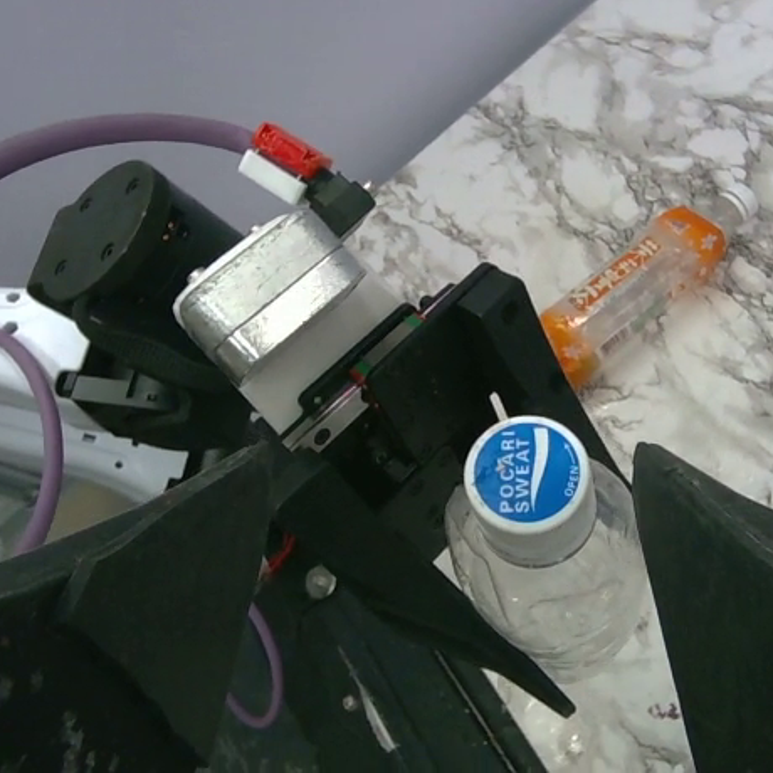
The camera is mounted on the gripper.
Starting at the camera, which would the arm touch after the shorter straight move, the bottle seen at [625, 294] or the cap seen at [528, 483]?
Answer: The cap
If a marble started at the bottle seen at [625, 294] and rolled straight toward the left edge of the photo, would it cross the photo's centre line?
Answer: Yes
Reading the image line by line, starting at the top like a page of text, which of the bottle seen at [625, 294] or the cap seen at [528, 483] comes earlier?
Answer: The bottle
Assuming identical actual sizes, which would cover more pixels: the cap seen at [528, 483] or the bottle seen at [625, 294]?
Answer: The cap
